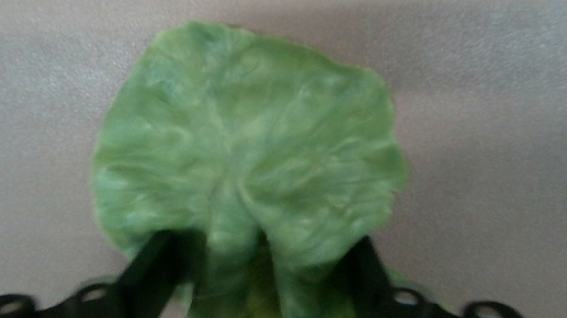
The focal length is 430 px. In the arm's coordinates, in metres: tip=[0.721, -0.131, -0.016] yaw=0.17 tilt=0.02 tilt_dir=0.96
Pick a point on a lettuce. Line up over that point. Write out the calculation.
Lettuce: at (249, 142)
Spot straight below the gripper: (261, 263)
Error right in the image ≈ -0.001 m
Error up in the image ≈ 0.054 m
Image right, in the arm's axes = (cos(yaw), sin(yaw)) = (cos(0.17), sin(0.17)) = (0.986, 0.169)
Image up, in the arm's axes = (-sin(yaw), cos(yaw)) = (-0.169, 0.986)
Move = error right × image right + error up × image up = -0.001 × (0.986, 0.169) + 0.054 × (-0.169, 0.986) = (-0.010, 0.053) m
New position = tip + move = (0.721, -0.131) + (-0.010, 0.053) = (0.711, -0.078) m
Length of the move = √((-0.010)² + 0.053²) = 0.054 m
Lined up before the move (within 0.02 m)? 0.054 ≥ 0.02, so no
